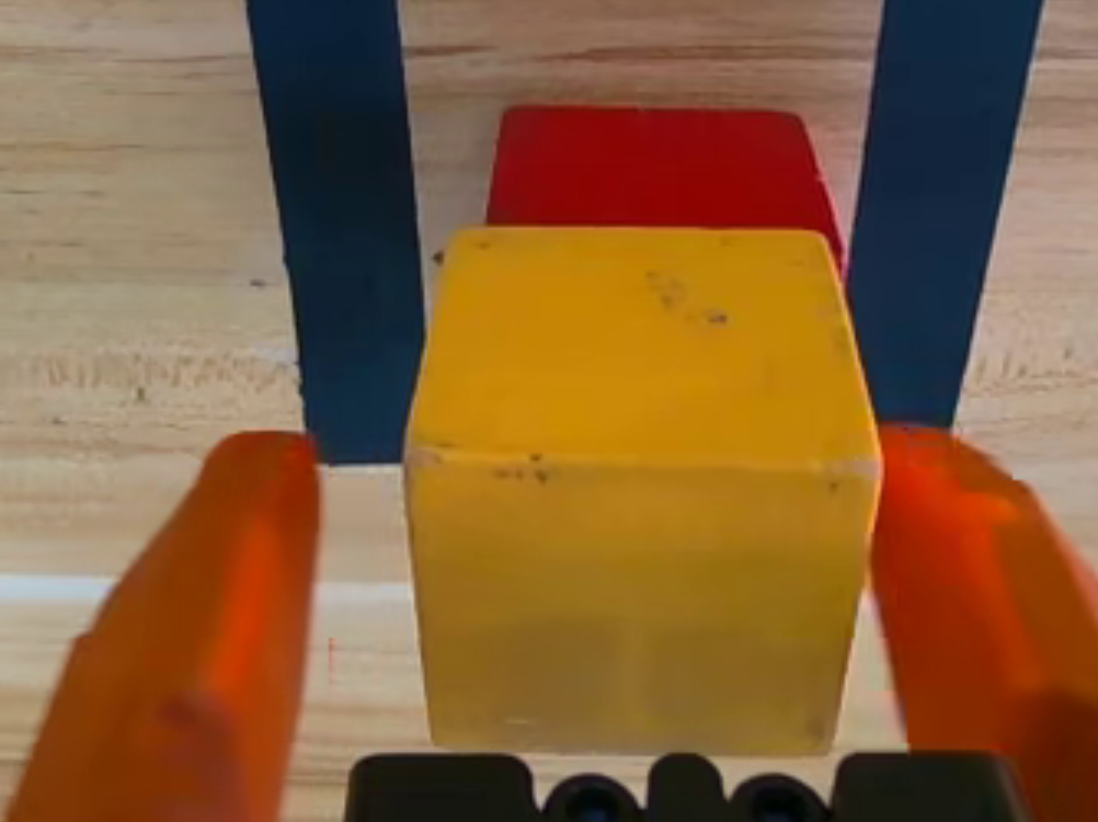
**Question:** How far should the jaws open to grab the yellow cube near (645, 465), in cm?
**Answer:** About 4.2 cm.

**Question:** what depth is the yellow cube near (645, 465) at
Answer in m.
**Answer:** 0.115 m from the camera.

